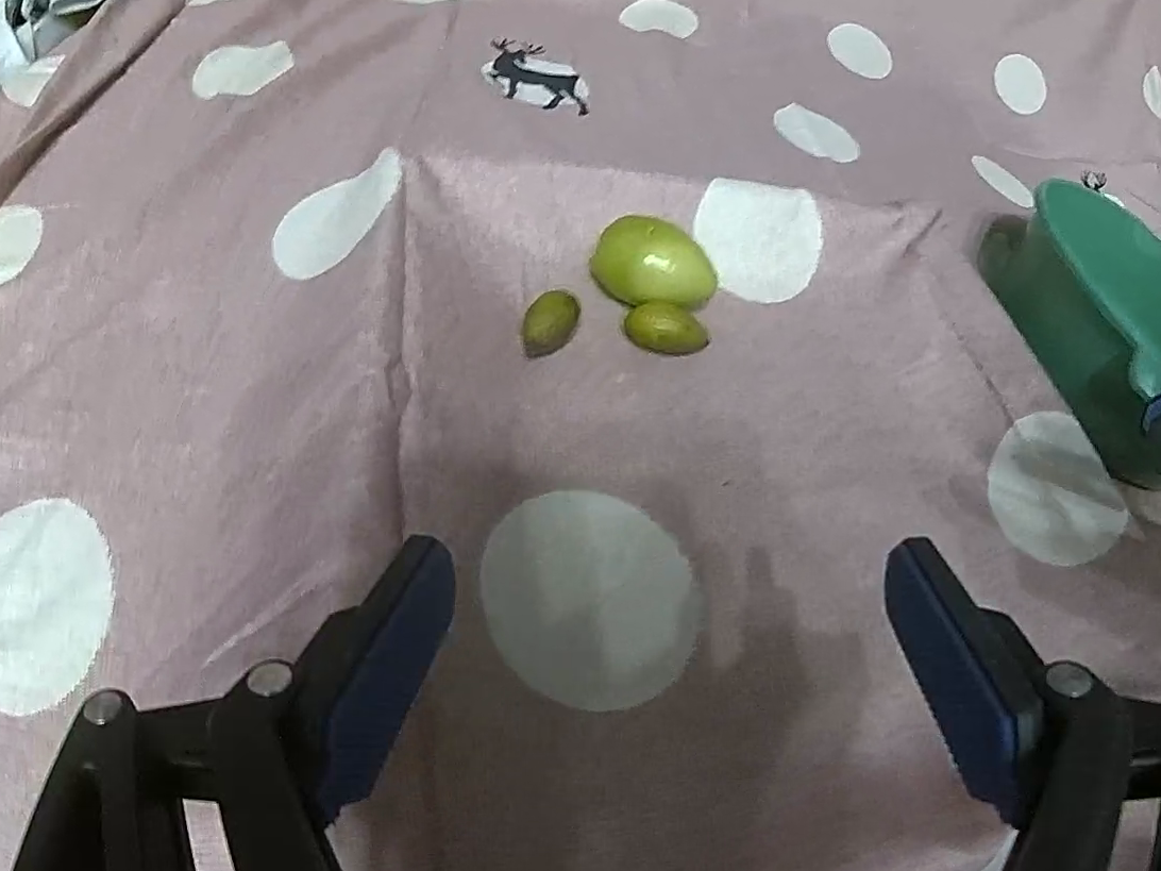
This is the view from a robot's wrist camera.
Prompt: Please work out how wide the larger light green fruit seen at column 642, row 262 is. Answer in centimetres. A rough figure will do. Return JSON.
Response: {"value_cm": 3}

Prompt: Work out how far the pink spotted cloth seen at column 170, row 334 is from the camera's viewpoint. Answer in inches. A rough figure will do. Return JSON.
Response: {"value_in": 7}

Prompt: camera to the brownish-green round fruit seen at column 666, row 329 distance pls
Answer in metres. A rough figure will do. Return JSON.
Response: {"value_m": 0.24}

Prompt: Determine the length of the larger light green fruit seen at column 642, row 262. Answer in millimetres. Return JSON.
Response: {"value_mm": 48}

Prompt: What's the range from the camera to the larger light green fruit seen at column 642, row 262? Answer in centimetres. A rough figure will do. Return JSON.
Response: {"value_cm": 25}

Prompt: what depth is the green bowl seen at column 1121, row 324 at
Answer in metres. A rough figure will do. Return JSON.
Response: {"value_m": 0.24}

